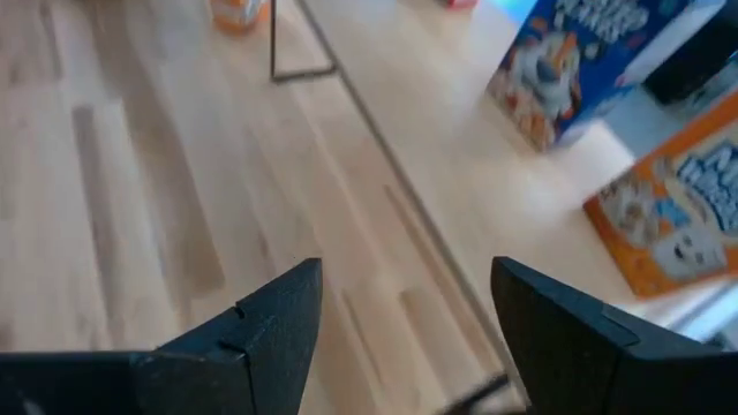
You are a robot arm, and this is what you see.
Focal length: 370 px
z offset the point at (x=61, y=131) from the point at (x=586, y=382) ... 29 cm
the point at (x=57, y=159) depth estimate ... 34 cm
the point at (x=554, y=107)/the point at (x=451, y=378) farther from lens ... the point at (x=451, y=378)
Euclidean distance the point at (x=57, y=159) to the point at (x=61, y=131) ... 3 cm
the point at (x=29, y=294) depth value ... 28 cm
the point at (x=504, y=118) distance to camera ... 28 cm
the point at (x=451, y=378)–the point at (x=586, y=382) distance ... 29 cm
